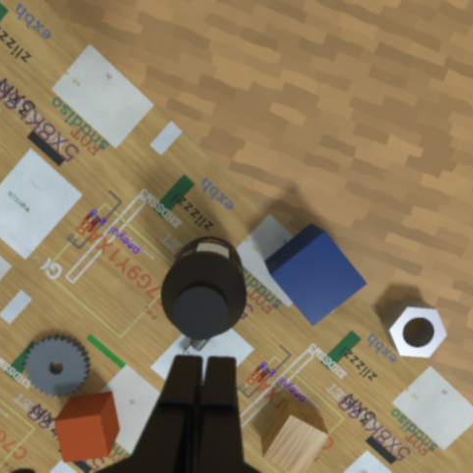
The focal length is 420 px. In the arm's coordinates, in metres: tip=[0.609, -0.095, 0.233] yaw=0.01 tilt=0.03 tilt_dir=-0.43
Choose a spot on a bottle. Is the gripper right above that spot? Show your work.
Bottle: pixel (205, 289)
Spot straight below the gripper: (217, 275)
Error right in the image: about -0.006 m
Error up in the image: about -0.003 m
Image right, in the arm's axes = (cos(yaw), sin(yaw)) = (cos(0.01), sin(0.01)) = (1.000, 0.010)
Image up, in the arm's axes = (-sin(yaw), cos(yaw)) = (-0.010, 1.000)
Move = error right * image right + error up * image up = -0.006 * (1.000, 0.010) + (-0.003) * (-0.010, 1.000) = (-0.006, -0.003) m
Goal = tip + move = (0.609, -0.095) + (-0.006, -0.003) = (0.603, -0.098) m
Distance to move = sqrt((-0.006)^2 + (-0.003)^2) = 0.007 m
Lined up (within 0.02 m)? 0.007 < 0.02, so yes
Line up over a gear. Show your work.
Gear: pixel (52, 375)
Spot straight below the gripper: (217, 275)
Error right in the image: about -0.132 m
Error up in the image: about -0.106 m
Image right, in the arm's axes = (cos(yaw), sin(yaw)) = (cos(0.01), sin(0.01)) = (1.000, 0.010)
Image up, in the arm's axes = (-sin(yaw), cos(yaw)) = (-0.010, 1.000)
Move = error right * image right + error up * image up = -0.132 * (1.000, 0.010) + (-0.106) * (-0.010, 1.000) = (-0.131, -0.107) m
Goal = tip + move = (0.609, -0.095) + (-0.131, -0.107) = (0.478, -0.202) m
Distance to move = sqrt((-0.131)^2 + (-0.107)^2) = 0.169 m
Lined up before moving (within 0.02 m)? 0.169 >= 0.02, so no
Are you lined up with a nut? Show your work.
Nut: pixel (423, 337)
Spot straight below the gripper: (217, 275)
Error right in the image: about 0.162 m
Error up in the image: about -0.065 m
Image right, in the arm's axes = (cos(yaw), sin(yaw)) = (cos(0.01), sin(0.01)) = (1.000, 0.010)
Image up, in the arm's axes = (-sin(yaw), cos(yaw)) = (-0.010, 1.000)
Move = error right * image right + error up * image up = 0.162 * (1.000, 0.010) + (-0.065) * (-0.010, 1.000) = (0.163, -0.063) m
Goal = tip + move = (0.609, -0.095) + (0.163, -0.063) = (0.772, -0.158) m
Distance to move = sqrt(0.163^2 + (-0.063)^2) = 0.175 m
Lined up (within 0.02 m)? 0.175 >= 0.02, so no
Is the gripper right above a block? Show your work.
Block: pixel (313, 273)
Spot straight below the gripper: (217, 275)
Error right in the image: about 0.065 m
Error up in the image: about -0.007 m
Image right, in the arm's axes = (cos(yaw), sin(yaw)) = (cos(0.01), sin(0.01)) = (1.000, 0.010)
Image up, in the arm's axes = (-sin(yaw), cos(yaw)) = (-0.010, 1.000)
Move = error right * image right + error up * image up = 0.065 * (1.000, 0.010) + (-0.007) * (-0.010, 1.000) = (0.065, -0.006) m
Goal = tip + move = (0.609, -0.095) + (0.065, -0.006) = (0.674, -0.101) m
Distance to move = sqrt(0.065^2 + (-0.006)^2) = 0.065 m
Lined up (within 0.02 m)? 0.065 >= 0.02, so no
